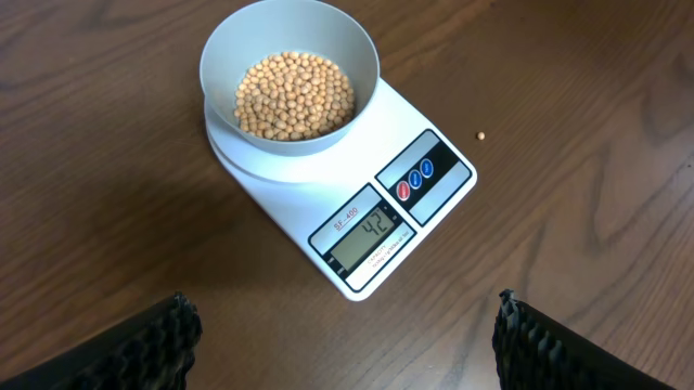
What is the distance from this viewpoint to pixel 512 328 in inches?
3.54

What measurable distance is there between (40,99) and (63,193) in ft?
0.314

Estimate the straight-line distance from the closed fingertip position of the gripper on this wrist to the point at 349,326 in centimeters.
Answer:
18.0

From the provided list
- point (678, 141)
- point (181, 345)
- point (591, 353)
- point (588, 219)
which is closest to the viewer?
point (591, 353)

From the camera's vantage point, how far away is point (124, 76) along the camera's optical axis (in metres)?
0.318

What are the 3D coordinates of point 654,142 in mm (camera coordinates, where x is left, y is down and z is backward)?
(-297, -52, -340)

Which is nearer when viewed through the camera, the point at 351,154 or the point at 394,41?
the point at 351,154

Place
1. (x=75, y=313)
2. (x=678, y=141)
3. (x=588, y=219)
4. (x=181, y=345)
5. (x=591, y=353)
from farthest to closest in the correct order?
(x=678, y=141), (x=588, y=219), (x=75, y=313), (x=181, y=345), (x=591, y=353)

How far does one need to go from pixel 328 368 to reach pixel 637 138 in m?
0.358

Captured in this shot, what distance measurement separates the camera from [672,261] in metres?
0.301

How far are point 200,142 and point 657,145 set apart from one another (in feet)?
1.411

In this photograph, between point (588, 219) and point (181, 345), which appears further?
point (588, 219)

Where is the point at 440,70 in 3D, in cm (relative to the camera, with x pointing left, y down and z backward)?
(-9.0, -12.3, -34.8)

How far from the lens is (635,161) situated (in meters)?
0.331

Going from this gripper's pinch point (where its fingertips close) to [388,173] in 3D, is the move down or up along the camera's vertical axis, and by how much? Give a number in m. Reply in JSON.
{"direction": "up", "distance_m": 0.051}

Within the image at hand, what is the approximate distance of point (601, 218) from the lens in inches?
12.17

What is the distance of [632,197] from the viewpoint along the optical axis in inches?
12.54

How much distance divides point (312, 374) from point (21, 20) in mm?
415

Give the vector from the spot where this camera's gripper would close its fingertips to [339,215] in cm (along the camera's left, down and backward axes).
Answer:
(0.7, -1.9, -17.4)

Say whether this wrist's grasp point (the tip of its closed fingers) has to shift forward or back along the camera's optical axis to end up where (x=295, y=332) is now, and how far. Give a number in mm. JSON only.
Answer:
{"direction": "forward", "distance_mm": 164}

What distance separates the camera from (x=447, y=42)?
0.361 meters

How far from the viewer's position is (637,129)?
344mm

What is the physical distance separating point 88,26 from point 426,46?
329 mm

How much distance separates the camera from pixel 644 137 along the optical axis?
341 millimetres

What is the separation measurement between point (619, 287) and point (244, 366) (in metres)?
0.305

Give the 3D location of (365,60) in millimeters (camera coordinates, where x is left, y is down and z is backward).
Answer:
(-12, -99, -257)

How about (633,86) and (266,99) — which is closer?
(266,99)
